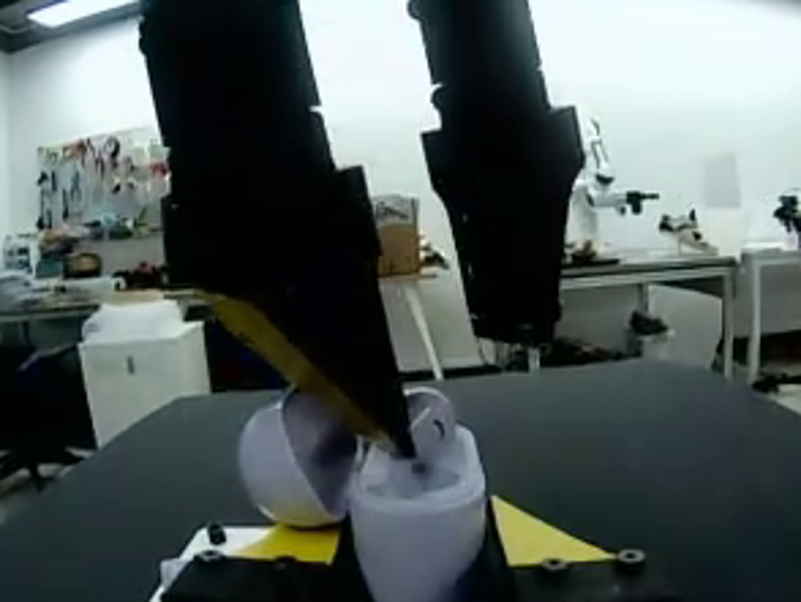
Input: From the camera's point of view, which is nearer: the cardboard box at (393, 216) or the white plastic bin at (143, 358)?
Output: The white plastic bin.
